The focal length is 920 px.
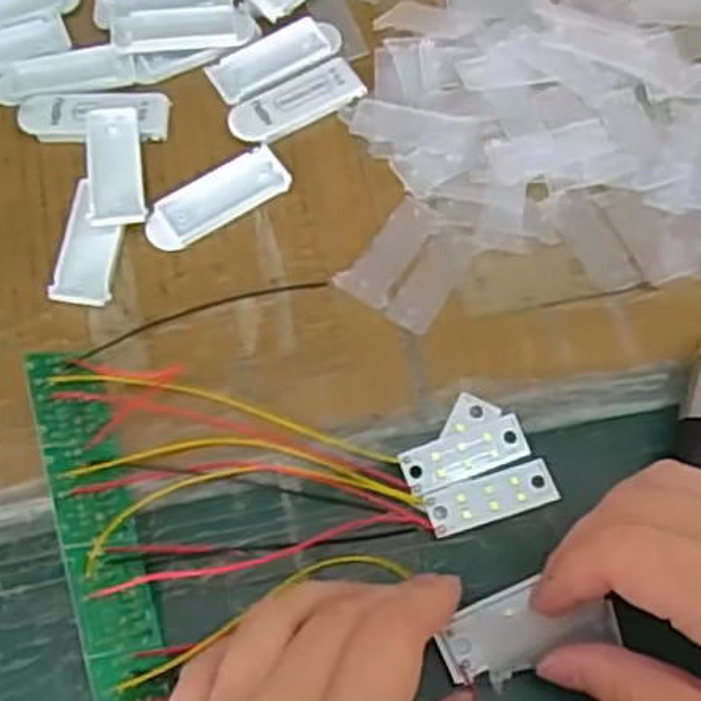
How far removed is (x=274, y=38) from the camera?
39.1 cm

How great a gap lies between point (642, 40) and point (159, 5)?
206 mm

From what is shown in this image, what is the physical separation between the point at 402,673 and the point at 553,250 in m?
0.186

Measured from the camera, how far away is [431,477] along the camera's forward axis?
32.1 centimetres

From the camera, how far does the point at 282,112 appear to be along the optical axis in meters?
0.377

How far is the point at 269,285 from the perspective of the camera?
0.355 m

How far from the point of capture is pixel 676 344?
0.339 meters

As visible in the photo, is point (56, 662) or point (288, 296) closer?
point (56, 662)

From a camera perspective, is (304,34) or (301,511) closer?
(301,511)

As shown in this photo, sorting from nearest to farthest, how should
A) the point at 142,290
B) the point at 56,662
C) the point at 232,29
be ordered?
the point at 56,662, the point at 142,290, the point at 232,29

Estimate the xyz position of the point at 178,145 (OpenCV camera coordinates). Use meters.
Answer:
(-0.069, -0.083, 0.376)

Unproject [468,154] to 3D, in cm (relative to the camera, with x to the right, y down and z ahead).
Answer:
(4.7, -7.8, 36.5)

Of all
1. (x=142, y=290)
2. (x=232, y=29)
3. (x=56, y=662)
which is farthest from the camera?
(x=232, y=29)

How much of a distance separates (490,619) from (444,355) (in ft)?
0.317

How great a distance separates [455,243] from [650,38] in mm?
128

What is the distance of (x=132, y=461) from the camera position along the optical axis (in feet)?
1.045

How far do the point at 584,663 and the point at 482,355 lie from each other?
11.8 centimetres

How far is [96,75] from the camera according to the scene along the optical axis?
1.262ft

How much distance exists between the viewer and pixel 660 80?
1.222 ft

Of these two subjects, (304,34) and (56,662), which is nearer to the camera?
(56,662)

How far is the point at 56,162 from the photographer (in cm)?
37.3

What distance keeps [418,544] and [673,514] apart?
94mm

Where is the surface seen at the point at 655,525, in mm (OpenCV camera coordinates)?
(84, 48, 250)
